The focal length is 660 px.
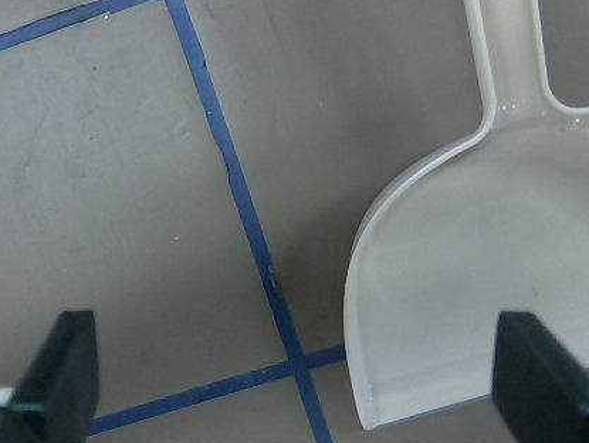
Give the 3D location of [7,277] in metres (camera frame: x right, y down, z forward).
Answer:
(-0.173, 0.034, 0.387)

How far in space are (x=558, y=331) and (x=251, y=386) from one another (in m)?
0.182

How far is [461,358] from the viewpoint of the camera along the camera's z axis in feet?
1.303

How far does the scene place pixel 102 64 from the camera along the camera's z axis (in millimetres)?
369

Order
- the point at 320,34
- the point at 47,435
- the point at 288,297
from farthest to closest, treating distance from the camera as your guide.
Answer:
the point at 288,297
the point at 320,34
the point at 47,435

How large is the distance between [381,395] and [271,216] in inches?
4.85

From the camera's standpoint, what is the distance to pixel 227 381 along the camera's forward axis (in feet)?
1.325

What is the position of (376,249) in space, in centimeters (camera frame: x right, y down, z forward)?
(4.8, 1.6, 39.5)

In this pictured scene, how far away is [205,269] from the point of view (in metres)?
0.393

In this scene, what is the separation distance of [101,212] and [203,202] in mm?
61

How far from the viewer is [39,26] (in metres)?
0.364

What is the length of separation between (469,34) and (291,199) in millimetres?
139

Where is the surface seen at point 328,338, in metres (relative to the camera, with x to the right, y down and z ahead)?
(0.020, 0.070, 0.403)

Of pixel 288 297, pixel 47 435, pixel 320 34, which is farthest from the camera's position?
pixel 288 297

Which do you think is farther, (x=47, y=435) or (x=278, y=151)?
(x=278, y=151)

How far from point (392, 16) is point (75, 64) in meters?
0.185

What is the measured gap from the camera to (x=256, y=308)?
0.398 metres

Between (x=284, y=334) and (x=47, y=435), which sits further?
(x=284, y=334)

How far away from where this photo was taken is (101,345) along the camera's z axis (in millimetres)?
397

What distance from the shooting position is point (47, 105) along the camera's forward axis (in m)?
0.371

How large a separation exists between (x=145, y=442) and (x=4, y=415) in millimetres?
330

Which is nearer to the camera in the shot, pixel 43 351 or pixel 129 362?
pixel 43 351

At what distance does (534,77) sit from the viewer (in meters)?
0.384
